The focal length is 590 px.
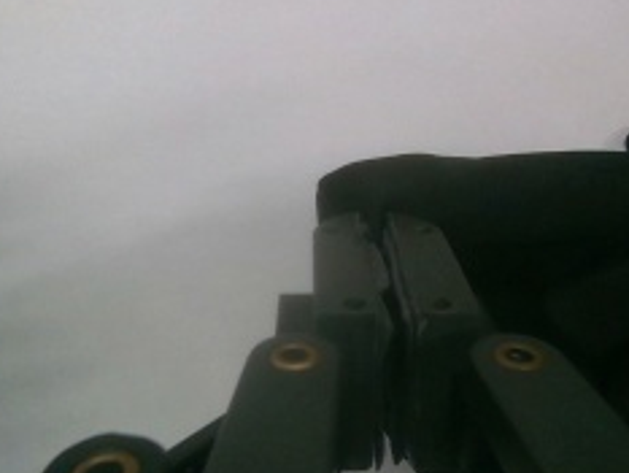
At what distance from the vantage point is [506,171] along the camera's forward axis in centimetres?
17.7

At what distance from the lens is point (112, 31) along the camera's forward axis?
24.8 centimetres

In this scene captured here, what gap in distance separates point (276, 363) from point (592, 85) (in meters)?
0.281

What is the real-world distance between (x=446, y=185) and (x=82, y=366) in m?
0.119

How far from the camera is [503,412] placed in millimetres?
62

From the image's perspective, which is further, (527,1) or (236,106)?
(527,1)

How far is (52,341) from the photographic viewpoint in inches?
6.86

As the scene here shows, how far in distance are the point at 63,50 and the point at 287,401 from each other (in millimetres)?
220

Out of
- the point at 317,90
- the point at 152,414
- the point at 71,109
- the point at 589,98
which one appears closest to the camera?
the point at 152,414

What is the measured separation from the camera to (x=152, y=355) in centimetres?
17.8

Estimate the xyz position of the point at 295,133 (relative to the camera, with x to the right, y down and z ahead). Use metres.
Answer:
(-0.008, -0.042, 0.237)

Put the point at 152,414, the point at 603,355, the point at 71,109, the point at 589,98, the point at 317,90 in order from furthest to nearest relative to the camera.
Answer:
the point at 589,98
the point at 317,90
the point at 71,109
the point at 603,355
the point at 152,414

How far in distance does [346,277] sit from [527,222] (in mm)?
113

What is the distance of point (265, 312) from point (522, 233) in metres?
0.086

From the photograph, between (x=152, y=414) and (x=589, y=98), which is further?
(x=589, y=98)

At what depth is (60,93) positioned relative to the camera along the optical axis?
8.86 inches

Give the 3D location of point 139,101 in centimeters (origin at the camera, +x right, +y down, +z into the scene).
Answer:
(-6.9, -5.3, 23.0)

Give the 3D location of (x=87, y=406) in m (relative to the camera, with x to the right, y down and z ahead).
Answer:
(-0.064, 0.048, 0.166)

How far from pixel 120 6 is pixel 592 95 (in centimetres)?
22.9

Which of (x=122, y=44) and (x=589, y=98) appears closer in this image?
(x=122, y=44)

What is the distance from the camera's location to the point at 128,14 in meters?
0.255

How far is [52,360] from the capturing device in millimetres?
171

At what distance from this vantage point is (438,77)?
274 millimetres
